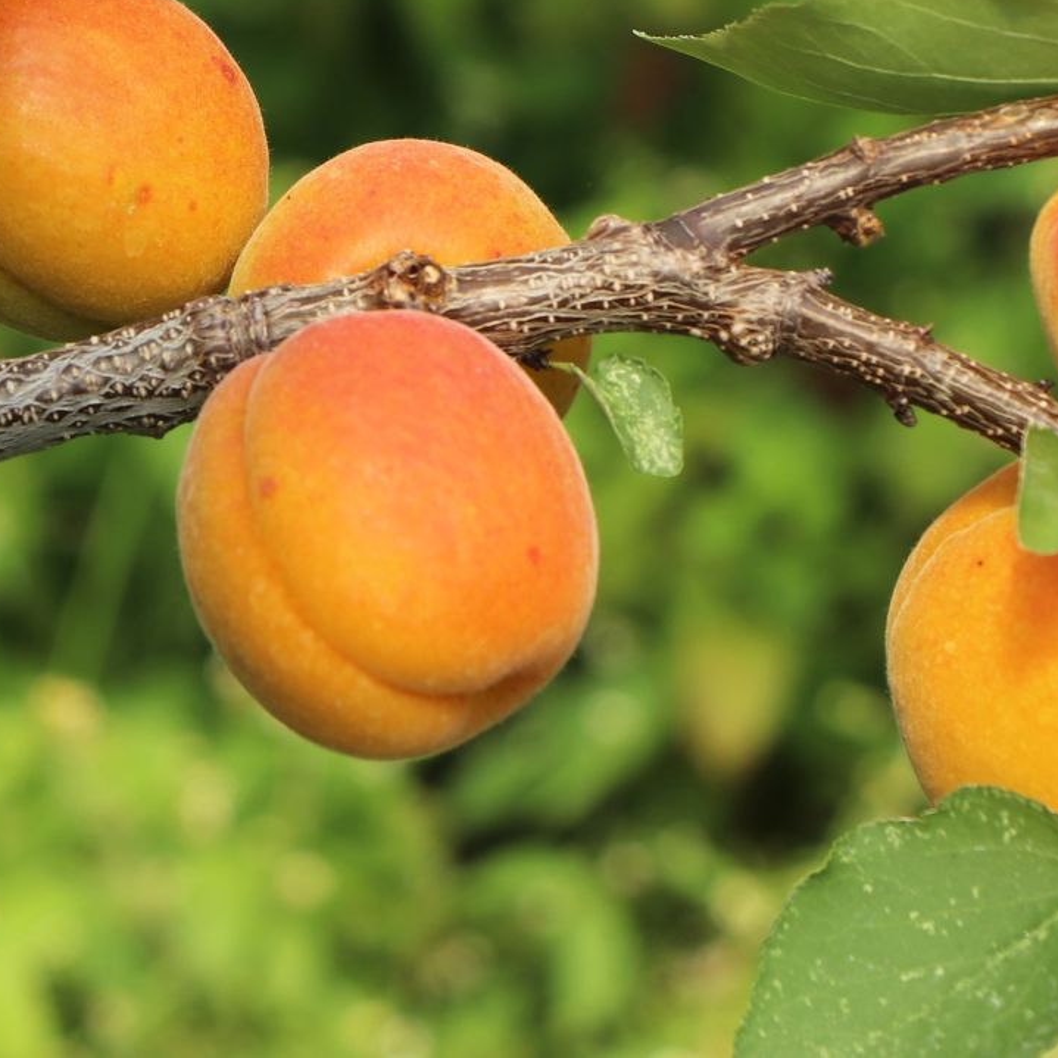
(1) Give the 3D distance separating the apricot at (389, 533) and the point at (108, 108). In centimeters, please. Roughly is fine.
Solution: About 8cm.
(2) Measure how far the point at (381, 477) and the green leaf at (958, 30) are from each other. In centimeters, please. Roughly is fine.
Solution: About 8cm.
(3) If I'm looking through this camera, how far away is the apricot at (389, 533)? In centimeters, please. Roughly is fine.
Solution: About 35cm.
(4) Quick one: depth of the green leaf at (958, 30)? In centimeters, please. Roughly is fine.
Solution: About 36cm.
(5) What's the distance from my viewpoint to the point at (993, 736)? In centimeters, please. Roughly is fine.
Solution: About 37cm.
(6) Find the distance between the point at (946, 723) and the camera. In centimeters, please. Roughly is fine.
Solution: About 38cm.
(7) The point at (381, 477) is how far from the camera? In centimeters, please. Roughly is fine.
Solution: About 35cm.
